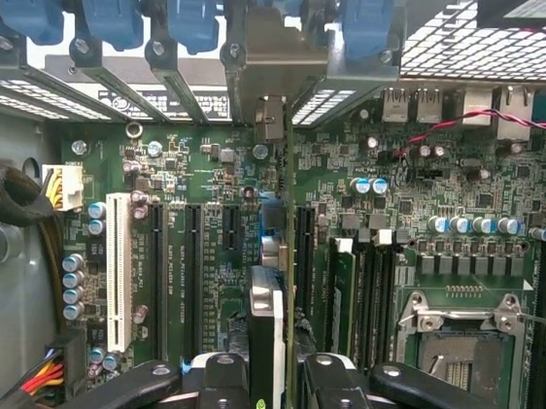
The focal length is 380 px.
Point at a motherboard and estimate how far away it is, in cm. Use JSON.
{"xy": [416, 248], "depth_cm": 21.8}
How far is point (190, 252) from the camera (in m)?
0.215
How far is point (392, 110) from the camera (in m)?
0.196
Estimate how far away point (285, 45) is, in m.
0.101
